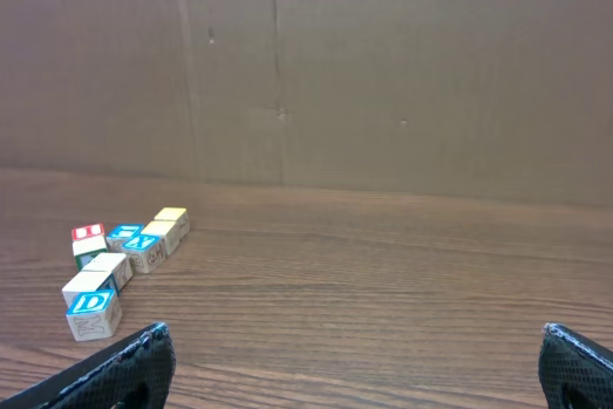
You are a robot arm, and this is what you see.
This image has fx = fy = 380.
Advance the TCP 40 cm along its approach direction: would it remain short of the block seen at (95, 313)?
Answer: No.
How far across, left or right, is the block seen at (95, 313) from the jaws?
Answer: 21.9 cm to the left.
